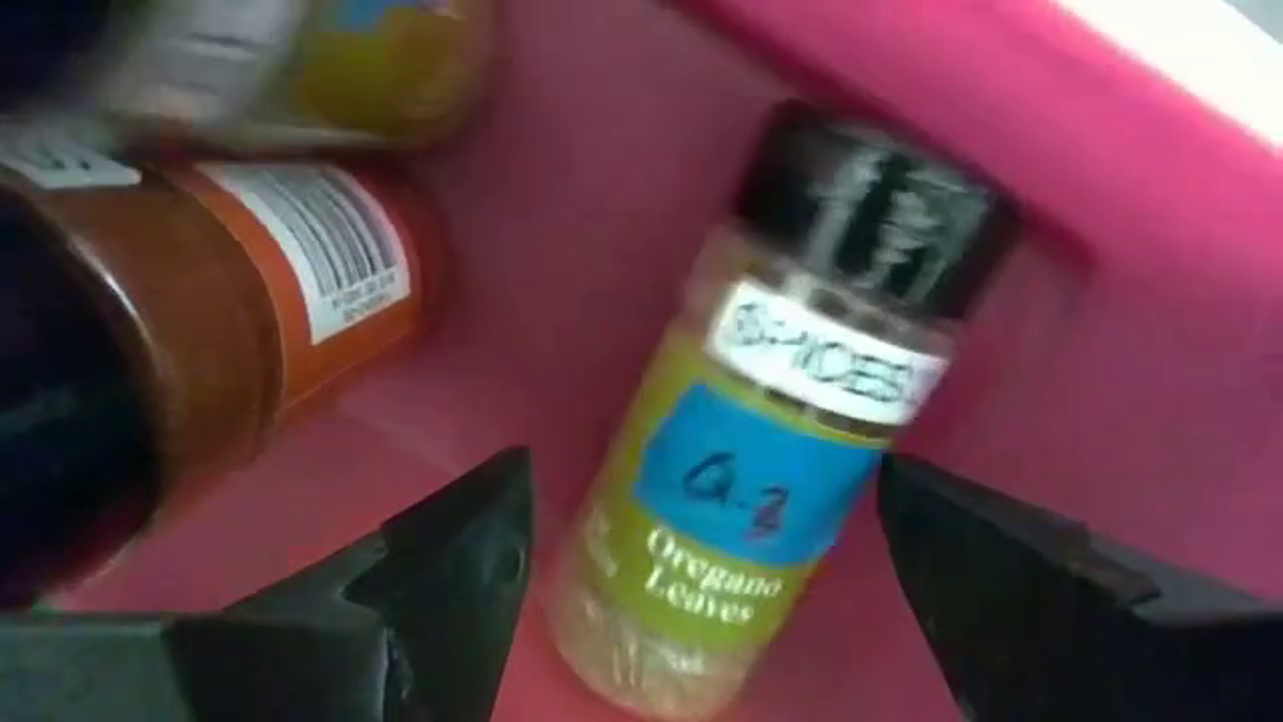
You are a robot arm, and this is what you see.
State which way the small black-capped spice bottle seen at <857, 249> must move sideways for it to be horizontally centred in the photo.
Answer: Left.
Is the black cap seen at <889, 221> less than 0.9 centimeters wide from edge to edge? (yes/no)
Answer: No.
